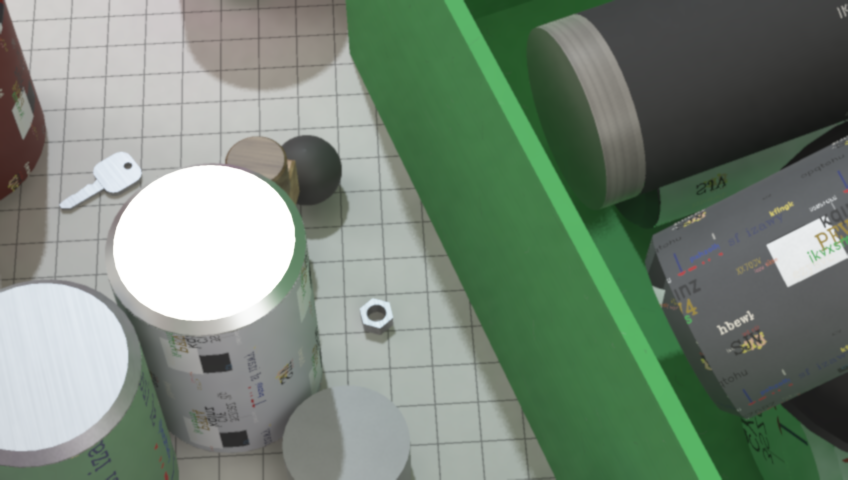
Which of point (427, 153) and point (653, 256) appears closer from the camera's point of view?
point (653, 256)

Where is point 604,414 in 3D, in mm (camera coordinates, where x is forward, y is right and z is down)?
(588, 62, 60)

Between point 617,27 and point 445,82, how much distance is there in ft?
0.255

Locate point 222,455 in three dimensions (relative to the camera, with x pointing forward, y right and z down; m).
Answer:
(0.700, -0.083, 0.088)

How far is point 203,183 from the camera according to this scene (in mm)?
638

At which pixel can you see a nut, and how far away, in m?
[373,308], 0.731 m

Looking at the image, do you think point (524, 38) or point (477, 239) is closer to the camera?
point (477, 239)

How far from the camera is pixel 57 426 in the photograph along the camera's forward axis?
0.587 metres

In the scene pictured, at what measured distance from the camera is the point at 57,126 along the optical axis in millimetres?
787

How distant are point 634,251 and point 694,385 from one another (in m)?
0.068

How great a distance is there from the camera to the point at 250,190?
63.6cm

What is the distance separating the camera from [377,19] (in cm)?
72.3

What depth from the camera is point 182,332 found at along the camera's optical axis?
0.609m

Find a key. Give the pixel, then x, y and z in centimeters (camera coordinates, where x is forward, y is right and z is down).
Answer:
[108, 180], at (76.7, -14.2, -2.7)

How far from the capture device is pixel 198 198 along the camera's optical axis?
24.98 inches

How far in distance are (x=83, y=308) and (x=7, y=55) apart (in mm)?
152

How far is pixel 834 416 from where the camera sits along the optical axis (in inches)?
23.68

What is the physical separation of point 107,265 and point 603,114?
0.189 metres
